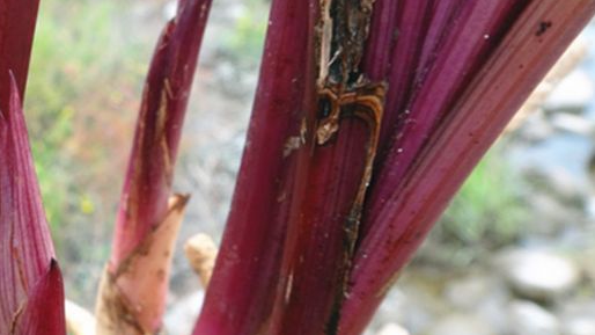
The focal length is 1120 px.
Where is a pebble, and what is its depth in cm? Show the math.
Location: (538, 274)
Edges: (498, 263), (577, 283)
Span in the image = √((577 − 498)² + (283 − 263)²) = 81 px
True span ≈ 11.2 cm
Distance from the camera = focal length × true span ÷ span in the image = 1120 × 11.2 ÷ 81 = 154.9 cm
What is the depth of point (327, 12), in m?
0.525
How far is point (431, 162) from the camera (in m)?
0.540
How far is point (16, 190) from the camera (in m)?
0.545
